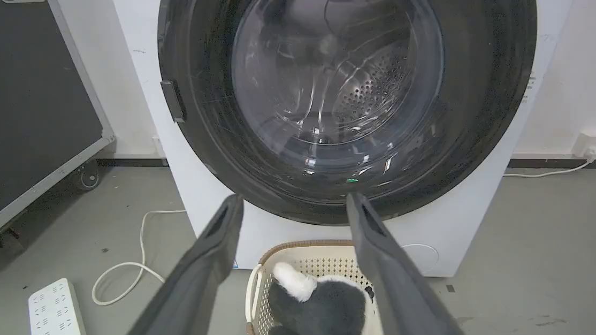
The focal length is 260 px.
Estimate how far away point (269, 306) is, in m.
0.539
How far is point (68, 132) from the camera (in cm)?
89.3
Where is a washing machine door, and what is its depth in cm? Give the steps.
Location: (470, 134)
Edges: (170, 112), (516, 112)
Apparent size = 516 - 170 = 346 px
Physical size ≈ 47.5 cm
Depth = focal length × physical size / apparent size = 260 × 47.5 / 346 = 35.7 cm
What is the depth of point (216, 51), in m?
0.369
